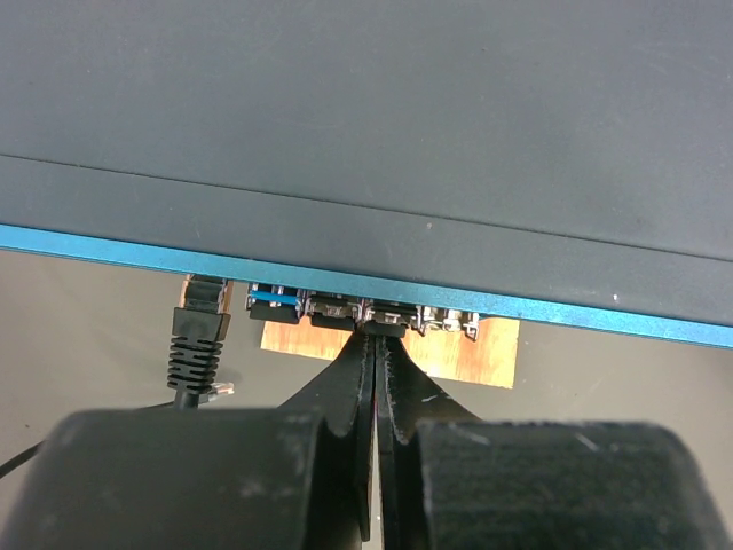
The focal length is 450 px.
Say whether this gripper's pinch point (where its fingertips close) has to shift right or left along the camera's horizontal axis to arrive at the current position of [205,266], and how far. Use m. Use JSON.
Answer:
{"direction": "left", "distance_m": 0.038}

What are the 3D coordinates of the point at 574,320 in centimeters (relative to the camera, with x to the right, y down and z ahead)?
(4.7, 1.0, 10.3)

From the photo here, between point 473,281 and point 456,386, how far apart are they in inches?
12.30

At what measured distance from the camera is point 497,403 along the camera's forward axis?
1.307 ft

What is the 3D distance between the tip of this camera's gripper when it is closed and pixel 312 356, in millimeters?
247

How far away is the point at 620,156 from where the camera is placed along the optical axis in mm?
108

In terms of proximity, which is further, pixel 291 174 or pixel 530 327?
pixel 530 327

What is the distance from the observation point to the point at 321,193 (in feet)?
0.337

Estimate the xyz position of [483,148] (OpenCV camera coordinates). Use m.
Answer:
(0.026, -0.030, 0.106)

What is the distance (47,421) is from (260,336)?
183mm

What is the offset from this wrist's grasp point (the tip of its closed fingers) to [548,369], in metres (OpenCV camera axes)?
(0.160, 0.067, 0.259)

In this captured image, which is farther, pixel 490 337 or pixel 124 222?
pixel 490 337

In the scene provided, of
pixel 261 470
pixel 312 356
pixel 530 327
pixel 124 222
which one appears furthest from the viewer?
pixel 530 327

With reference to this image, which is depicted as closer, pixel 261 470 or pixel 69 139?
pixel 261 470

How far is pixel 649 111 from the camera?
0.360 feet

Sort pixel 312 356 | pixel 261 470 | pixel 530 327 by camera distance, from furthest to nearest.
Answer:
pixel 530 327, pixel 312 356, pixel 261 470

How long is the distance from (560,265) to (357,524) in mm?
71

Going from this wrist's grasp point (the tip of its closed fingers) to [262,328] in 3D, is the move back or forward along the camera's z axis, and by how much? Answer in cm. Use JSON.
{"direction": "forward", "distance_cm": 23.7}

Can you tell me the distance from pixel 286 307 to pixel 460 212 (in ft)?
0.156

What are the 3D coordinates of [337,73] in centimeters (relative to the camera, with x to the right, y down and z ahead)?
(-0.8, -4.8, 10.6)

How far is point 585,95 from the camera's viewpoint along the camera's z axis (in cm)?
10.9

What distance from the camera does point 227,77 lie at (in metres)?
0.104

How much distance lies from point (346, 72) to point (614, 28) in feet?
0.227

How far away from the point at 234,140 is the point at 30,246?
0.051m

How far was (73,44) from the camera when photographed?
103 mm

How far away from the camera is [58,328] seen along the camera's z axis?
1.223 ft

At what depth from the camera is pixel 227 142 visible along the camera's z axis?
10.3 centimetres
